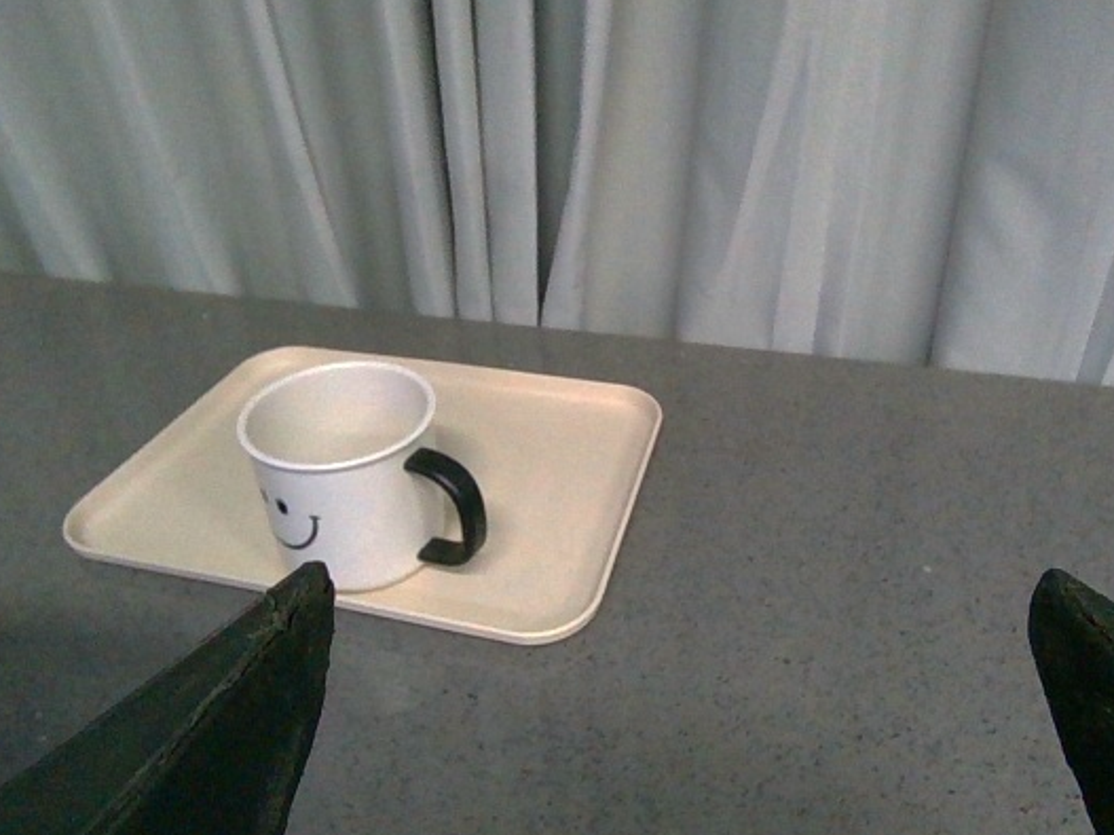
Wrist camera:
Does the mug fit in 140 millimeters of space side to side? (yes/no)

Yes.

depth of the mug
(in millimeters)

452 millimeters or so.

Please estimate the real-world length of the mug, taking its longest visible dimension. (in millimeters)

Estimated 121 millimeters.

